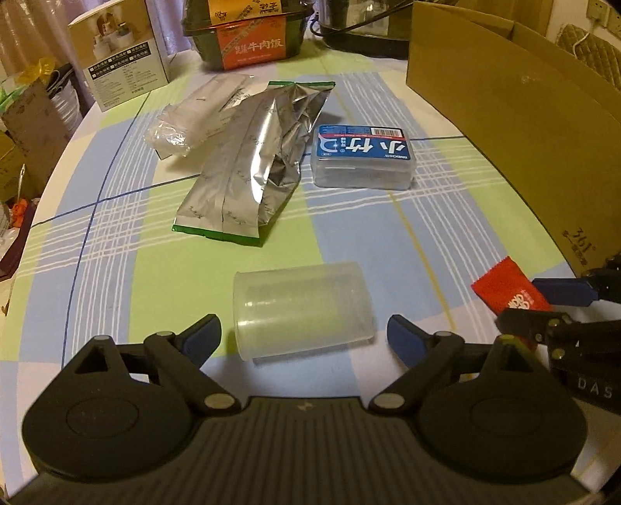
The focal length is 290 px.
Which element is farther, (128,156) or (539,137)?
(128,156)

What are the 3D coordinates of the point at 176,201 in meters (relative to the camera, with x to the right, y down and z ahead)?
(-0.114, -0.041, 0.236)

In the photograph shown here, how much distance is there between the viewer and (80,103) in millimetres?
1007

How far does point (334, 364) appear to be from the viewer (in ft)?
0.51

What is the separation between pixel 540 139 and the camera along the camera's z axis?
0.17m

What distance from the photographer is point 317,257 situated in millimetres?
197

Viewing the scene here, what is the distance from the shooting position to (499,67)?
0.18 metres

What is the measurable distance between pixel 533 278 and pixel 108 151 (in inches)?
18.64

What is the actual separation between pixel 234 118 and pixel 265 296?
0.16m

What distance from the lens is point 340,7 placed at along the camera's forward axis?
13.63 inches

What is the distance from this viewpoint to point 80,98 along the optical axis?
998mm

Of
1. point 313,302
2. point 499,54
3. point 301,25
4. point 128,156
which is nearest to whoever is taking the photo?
point 313,302

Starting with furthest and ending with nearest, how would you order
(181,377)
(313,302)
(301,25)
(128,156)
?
(301,25)
(128,156)
(313,302)
(181,377)

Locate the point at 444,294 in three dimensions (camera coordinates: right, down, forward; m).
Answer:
(0.092, 0.030, 0.175)

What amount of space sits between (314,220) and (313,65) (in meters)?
0.30

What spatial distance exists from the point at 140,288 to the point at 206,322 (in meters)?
0.10

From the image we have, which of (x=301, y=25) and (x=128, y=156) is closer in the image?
(x=128, y=156)

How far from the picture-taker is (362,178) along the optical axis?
8.79 inches

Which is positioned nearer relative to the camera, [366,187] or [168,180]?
[366,187]

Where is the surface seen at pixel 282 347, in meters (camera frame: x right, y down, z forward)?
(-0.011, 0.049, 0.137)

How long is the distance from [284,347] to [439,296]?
10.7 cm

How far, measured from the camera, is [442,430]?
4.7 cm

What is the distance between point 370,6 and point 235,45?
22.1cm
